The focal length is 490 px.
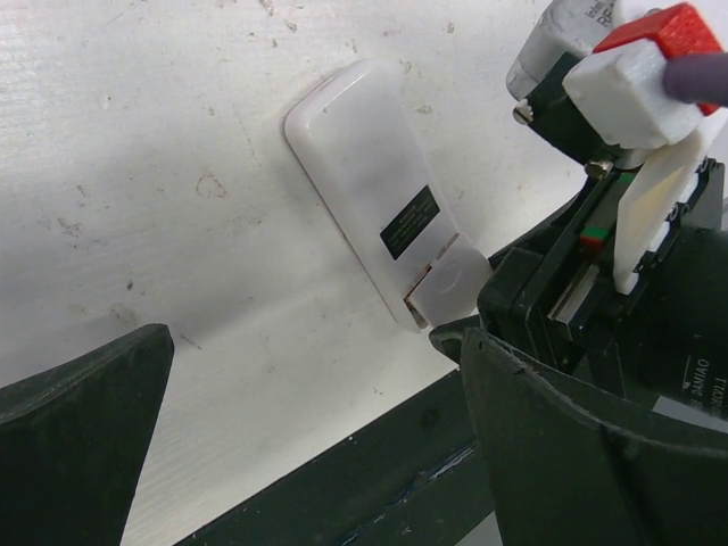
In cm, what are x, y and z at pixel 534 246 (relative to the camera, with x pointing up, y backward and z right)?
(1.2, -23.6, 7.9)

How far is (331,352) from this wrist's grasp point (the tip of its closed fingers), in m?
0.100

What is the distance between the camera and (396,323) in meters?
0.272

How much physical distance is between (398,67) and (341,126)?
0.057 metres

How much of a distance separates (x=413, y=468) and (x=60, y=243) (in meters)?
0.234

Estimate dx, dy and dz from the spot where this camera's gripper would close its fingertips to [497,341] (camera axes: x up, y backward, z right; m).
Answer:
(0.001, 0.020, 0.049)

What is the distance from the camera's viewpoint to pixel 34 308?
0.160 m

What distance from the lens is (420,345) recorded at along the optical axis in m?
0.287

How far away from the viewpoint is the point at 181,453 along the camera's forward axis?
20.4 centimetres

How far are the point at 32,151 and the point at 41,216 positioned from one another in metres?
0.021

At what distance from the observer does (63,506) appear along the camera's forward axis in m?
0.087

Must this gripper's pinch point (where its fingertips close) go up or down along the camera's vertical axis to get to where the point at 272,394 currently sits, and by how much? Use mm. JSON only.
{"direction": "down", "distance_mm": 38}

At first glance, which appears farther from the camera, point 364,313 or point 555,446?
point 364,313

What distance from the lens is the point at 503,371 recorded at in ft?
0.374

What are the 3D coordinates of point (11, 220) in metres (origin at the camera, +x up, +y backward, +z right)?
(0.017, -0.152, -0.114)

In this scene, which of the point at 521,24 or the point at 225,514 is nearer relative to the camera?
the point at 225,514

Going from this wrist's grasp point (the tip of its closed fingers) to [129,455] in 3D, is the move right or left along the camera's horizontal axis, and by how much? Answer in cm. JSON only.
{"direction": "left", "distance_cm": 4.2}

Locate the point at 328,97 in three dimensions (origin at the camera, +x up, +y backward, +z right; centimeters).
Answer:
(7.3, -20.5, -1.5)

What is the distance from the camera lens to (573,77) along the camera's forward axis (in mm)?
93

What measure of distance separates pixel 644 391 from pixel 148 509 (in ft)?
0.643

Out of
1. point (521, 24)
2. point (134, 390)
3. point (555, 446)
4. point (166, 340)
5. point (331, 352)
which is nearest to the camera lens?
point (555, 446)

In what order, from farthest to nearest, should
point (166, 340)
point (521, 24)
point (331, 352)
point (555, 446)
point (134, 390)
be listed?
point (521, 24) → point (331, 352) → point (166, 340) → point (134, 390) → point (555, 446)

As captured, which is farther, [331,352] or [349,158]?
[331,352]

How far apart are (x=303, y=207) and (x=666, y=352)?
0.146 metres

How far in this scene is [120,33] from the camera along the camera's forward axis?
6.39 inches

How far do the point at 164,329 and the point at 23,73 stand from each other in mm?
93

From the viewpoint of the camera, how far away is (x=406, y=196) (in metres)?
0.235
